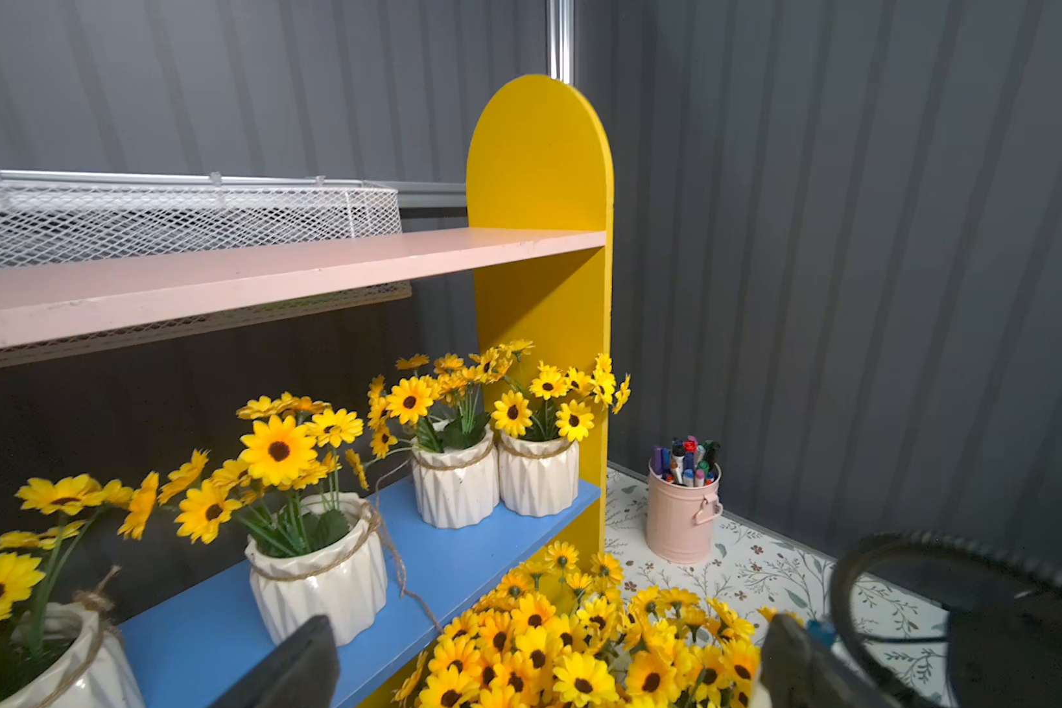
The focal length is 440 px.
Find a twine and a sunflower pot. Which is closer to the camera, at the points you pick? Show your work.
Twine: at (91, 598), depth ~ 26.0 cm
Sunflower pot: at (454, 476), depth ~ 43.2 cm
Compare the depths: 26.0 < 43.2
Closer to the camera: twine
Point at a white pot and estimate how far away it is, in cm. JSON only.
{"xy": [346, 592], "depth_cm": 32.3}
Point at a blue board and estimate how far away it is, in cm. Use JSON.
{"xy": [199, 638], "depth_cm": 34.2}
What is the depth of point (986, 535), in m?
0.530
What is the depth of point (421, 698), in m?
0.281
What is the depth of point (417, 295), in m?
0.651
